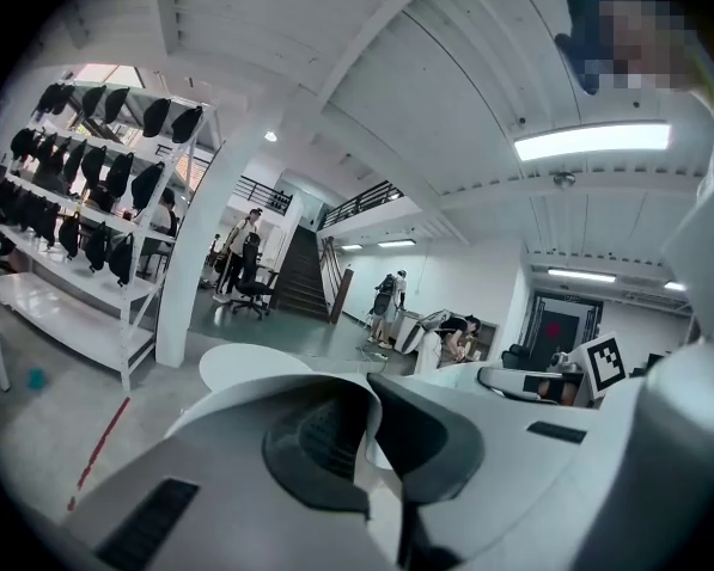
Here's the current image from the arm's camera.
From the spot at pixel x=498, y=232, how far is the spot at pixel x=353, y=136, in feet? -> 9.2 ft
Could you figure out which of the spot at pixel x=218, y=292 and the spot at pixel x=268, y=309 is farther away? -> The spot at pixel x=268, y=309
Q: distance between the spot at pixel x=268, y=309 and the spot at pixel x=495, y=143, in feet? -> 12.7 ft
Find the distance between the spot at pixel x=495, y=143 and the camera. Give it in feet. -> 4.1 ft
